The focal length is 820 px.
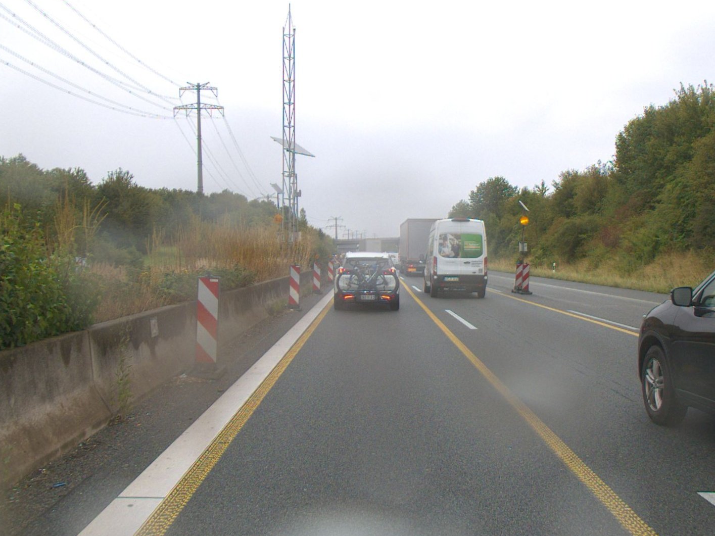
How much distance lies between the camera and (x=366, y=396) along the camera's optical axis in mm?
8934

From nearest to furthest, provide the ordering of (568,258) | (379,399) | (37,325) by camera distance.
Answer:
(37,325) → (379,399) → (568,258)

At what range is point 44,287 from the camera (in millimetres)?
6633

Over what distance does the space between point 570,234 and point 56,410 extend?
64.0 meters

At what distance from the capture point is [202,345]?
33.5 ft

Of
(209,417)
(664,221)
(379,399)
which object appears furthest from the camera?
(664,221)

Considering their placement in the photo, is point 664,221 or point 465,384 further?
point 664,221

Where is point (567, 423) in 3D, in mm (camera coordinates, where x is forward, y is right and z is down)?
(7411, 1920, 1355)

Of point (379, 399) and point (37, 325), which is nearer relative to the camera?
point (37, 325)

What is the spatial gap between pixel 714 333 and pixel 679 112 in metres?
57.3

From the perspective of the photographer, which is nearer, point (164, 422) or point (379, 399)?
point (164, 422)

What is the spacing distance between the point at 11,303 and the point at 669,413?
555 centimetres

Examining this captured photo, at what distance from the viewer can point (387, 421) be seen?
24.8 ft

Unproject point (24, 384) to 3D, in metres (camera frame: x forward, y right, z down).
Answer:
(6.01, -2.40, 0.80)

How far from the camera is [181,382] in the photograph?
31.6 ft

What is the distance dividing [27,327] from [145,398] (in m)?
2.50

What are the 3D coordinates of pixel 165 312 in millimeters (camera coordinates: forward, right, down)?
(10157, -2356, 523)

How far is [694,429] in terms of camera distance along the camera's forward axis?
6910mm

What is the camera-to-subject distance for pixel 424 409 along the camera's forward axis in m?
8.15

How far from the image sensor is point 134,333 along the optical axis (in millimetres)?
8684

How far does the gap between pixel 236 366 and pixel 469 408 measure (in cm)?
394

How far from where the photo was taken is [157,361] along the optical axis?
9.48 metres

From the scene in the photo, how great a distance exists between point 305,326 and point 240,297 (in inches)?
79.6
